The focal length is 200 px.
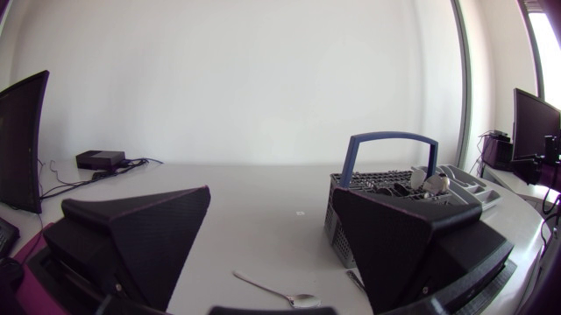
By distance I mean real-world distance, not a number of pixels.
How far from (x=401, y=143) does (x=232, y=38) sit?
96.7 centimetres

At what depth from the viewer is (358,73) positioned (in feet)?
2.624

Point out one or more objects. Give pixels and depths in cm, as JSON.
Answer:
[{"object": "basket", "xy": [332, 222], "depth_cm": 32.8}]

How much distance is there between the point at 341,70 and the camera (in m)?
0.789

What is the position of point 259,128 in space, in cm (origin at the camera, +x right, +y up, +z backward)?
(-5.3, 5.8, -79.6)

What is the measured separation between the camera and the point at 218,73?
0.734 meters

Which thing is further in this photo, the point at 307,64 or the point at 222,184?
the point at 307,64

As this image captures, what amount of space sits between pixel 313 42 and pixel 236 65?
1.104 feet

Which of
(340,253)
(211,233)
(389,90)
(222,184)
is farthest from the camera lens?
(389,90)

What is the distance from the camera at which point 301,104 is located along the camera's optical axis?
0.799 m

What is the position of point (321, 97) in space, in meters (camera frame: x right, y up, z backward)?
(0.206, 0.190, -0.803)

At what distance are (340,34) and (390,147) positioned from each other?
1.998 ft

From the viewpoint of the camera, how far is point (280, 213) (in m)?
0.445

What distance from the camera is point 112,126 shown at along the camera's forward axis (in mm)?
707

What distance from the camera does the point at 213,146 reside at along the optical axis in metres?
0.789

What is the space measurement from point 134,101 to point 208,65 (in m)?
0.369

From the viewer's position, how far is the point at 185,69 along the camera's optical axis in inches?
28.06

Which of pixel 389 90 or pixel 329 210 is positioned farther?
pixel 389 90
